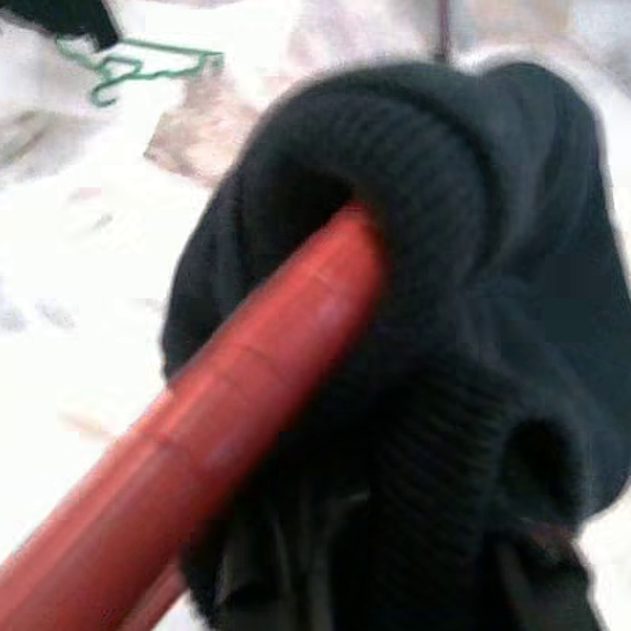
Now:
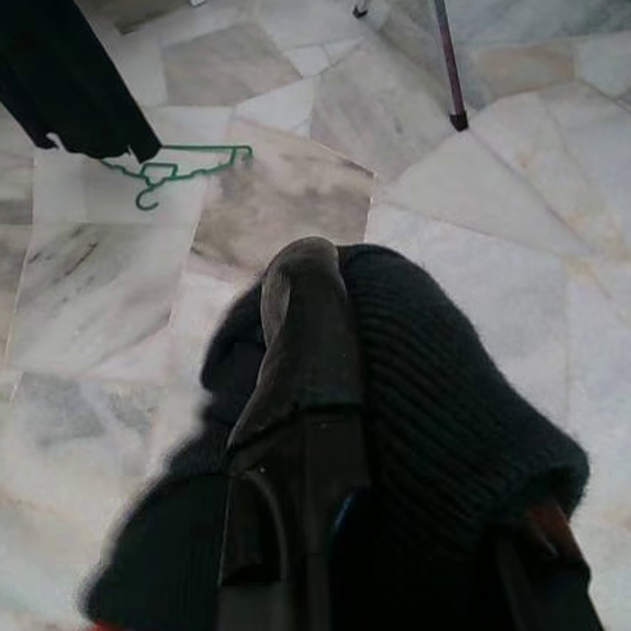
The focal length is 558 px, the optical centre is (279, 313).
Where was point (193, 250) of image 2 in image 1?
[146, 153]
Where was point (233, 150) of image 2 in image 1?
[203, 55]
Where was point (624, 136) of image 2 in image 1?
[602, 99]
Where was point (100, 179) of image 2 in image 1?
[55, 66]
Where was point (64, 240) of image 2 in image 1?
[7, 125]
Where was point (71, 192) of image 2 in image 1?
[22, 75]
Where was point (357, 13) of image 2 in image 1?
out of view
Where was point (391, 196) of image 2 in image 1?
hidden
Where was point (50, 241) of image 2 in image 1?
out of view
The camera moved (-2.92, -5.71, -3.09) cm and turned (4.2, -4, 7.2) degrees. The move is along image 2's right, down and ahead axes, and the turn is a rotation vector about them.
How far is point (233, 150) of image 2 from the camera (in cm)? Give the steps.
In image 1: (203, 55)
Lens distortion: small
Corrected for the turn = (203, 55) rotated by (-4.2, 4, -7.2) degrees = (216, 114)
Disparity in y = 114 - 150 = -36 px
Pixels from centre = 114 - 313 = -199 px
Depth = (focal length * move down - pixels from centre * move ahead) / disparity = (558 * (-5.71) - (-199) * (-3.09)) / (-36) = (-3186.18 - 614.91) / (-36) = -3801.09 / (-36) = 105.6 cm
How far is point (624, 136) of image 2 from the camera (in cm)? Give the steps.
In image 1: (602, 99)
Lens distortion: small
Corrected for the turn = (602, 99) rotated by (-4.2, 4, -7.2) degrees = (618, 95)
Disparity in y = 95 - 136 = -41 px
Pixels from centre = 95 - 313 = -218 px
Depth = (focal length * move down - pixels from centre * move ahead) / disparity = (558 * (-5.71) - (-218) * (-3.09)) / (-41) = (-3186.18 - 673.62) / (-41) = -3859.8 / (-41) = 94.1 cm
